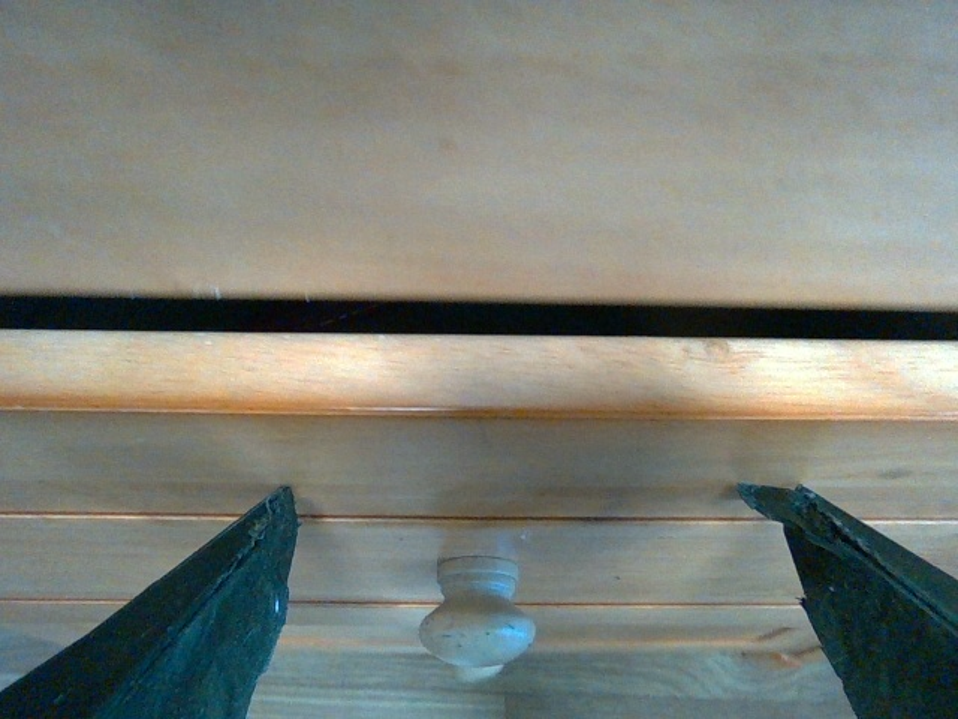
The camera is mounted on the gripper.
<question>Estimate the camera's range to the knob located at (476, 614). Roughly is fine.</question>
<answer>11 centimeters</answer>
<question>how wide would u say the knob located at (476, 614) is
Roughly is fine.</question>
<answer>2 centimeters</answer>
